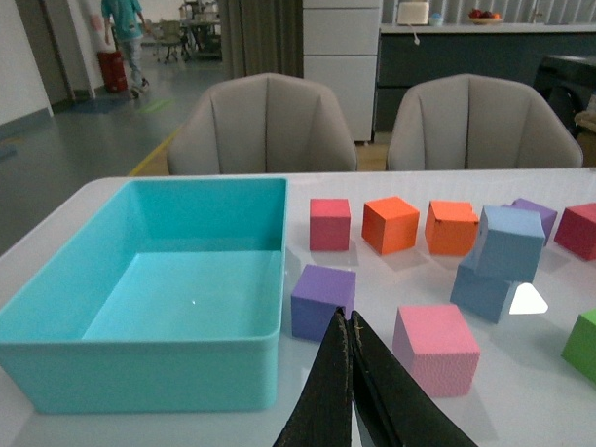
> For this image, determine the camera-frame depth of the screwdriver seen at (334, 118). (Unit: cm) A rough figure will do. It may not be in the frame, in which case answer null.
null
